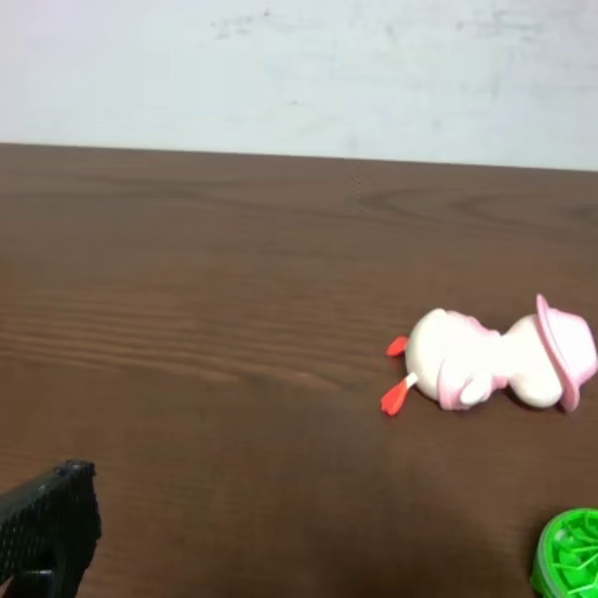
Is 'go left' good advice for getting the gripper to the pink duck toy seen at (467,359), judging by the camera view? Answer: no
In the horizontal range covered by the pink duck toy seen at (467,359) and the green round toy seen at (578,562), is the pink duck toy seen at (467,359) at the left or right end? Answer: left
If y grows downward from the top of the photo, does the pink duck toy seen at (467,359) have a smaller y than the green round toy seen at (578,562)? Answer: yes
From the camera's view, which side of the gripper is the green round toy seen at (578,562) on, right or left? Answer: right
